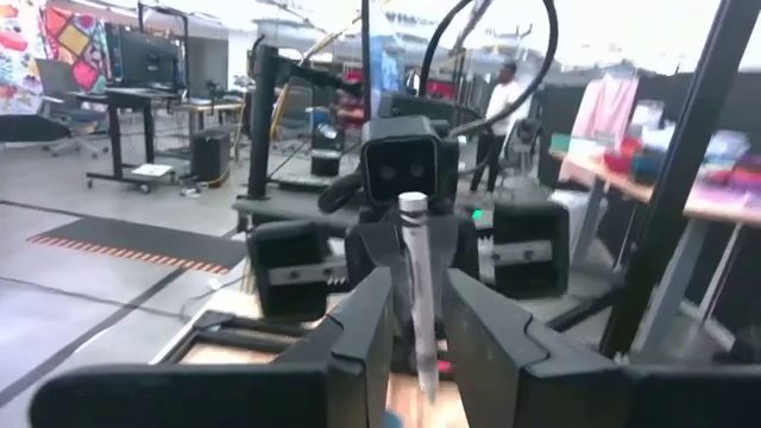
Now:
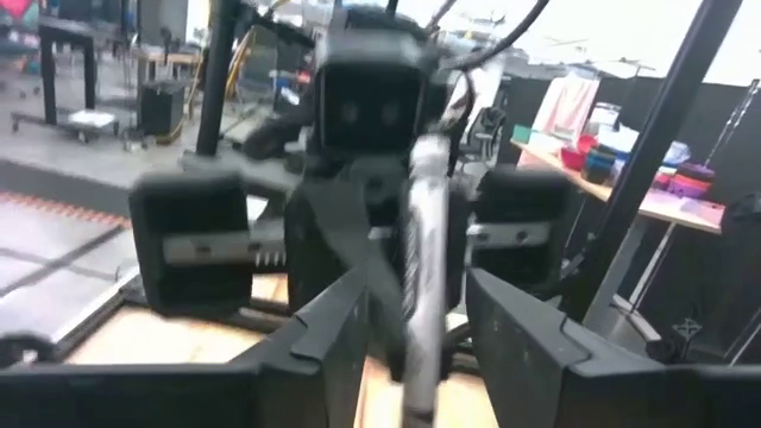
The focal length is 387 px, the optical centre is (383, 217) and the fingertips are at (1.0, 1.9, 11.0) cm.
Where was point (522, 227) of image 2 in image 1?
[527, 246]
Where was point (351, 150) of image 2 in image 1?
[390, 199]
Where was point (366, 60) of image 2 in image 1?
[395, 136]
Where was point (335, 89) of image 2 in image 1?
[375, 159]
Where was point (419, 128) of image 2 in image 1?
[439, 176]
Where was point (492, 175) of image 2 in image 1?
[498, 205]
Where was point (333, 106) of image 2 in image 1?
[374, 170]
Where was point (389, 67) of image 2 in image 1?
[411, 138]
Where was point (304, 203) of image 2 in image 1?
[358, 238]
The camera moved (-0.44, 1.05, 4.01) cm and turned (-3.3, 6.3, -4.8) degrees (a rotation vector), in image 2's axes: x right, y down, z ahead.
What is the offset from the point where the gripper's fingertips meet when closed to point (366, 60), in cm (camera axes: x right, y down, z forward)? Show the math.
In image 1: (395, 136)
Lens distortion: small
Without the rotation = (395, 136) rotated by (3.3, -6.3, 4.8) degrees = (360, 112)
Shift in y = 112 - 60 = 52 px
Pixels from centre = 112 - 217 = -105 px
Depth = (focal length * move down - pixels from centre * move ahead) / shift = (387 * 1.05 - (-105) * 4.01) / 52 = (406.35 - (-421.05)) / 52 = 827.4 / 52 = 15.9 cm
Right of the camera = (x - centre x) * depth / focal length = (366 - 383) * 15.9 / 387 = -0.7 cm
Down from the camera = (y - centre y) * depth / focal length = (60 - 217) * 15.9 / 387 = -6.5 cm
Offset = (right, down, depth) - fingertips = (-0.7, -6.5, 15.9) - (1.0, 1.9, 11.0) = (-1.7, -8.4, 4.9) cm
Is that point where the fingertips would close? no
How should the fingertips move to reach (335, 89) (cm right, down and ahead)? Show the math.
In image 1: (375, 159)
Lens distortion: small
Without the rotation = (375, 159) rotated by (3.3, -6.3, 4.8) degrees = (338, 133)
Shift in y = 133 - 89 = 44 px
Pixels from centre = 133 - 217 = -84 px
Depth = (focal length * move down - pixels from centre * move ahead) / shift = (387 * 1.05 - (-84) * 4.01) / 44 = (406.35 - (-336.84)) / 44 = 743.19 / 44 = 16.9 cm
Right of the camera = (x - centre x) * depth / focal length = (335 - 383) * 16.9 / 387 = -2.1 cm
Down from the camera = (y - centre y) * depth / focal length = (89 - 217) * 16.9 / 387 = -5.6 cm
Offset = (right, down, depth) - fingertips = (-2.1, -5.6, 16.9) - (1.0, 1.9, 11.0) = (-3.1, -7.5, 5.9) cm
Is that point where the fingertips would close? no
